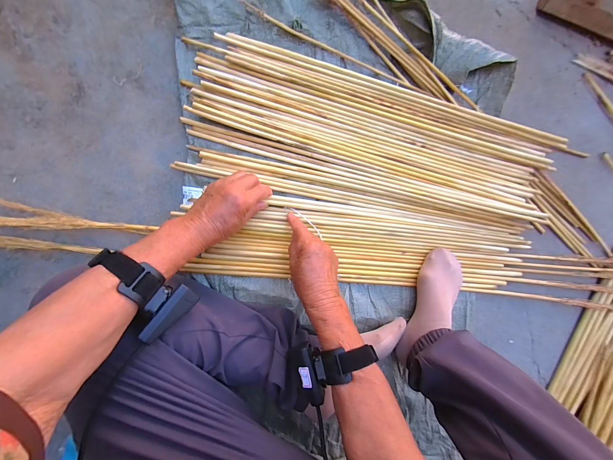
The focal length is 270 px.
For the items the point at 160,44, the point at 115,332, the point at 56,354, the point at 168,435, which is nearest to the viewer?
the point at 56,354

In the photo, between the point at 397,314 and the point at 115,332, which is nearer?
the point at 115,332

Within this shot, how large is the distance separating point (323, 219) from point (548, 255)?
1.440 ft

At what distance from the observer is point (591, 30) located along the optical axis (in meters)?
0.494

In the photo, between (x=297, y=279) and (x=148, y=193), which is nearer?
(x=297, y=279)

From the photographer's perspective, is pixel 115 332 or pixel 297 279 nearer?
pixel 115 332

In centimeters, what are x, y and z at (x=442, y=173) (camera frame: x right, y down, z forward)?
(22.5, -9.4, 44.1)

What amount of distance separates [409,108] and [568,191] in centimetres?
38.4

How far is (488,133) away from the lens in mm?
439

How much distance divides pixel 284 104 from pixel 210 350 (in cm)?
36.2

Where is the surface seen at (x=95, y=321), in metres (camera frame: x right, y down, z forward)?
(-0.181, 0.078, 0.230)

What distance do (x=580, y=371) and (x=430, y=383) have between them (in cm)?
38.8

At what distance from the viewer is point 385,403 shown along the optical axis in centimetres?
28.1

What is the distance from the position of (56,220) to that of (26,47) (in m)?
0.252

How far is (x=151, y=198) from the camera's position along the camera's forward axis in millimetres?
402

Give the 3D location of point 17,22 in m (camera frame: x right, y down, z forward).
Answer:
(-0.406, -0.291, 0.375)

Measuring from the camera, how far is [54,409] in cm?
20.6

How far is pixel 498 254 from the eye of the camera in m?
0.472

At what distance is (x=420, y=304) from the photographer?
0.431 meters

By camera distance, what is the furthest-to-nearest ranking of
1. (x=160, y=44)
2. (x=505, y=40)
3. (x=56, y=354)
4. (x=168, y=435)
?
(x=505, y=40) → (x=160, y=44) → (x=168, y=435) → (x=56, y=354)

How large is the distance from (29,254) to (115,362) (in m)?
0.247

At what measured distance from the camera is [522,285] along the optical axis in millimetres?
493

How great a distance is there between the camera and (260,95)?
0.401 metres
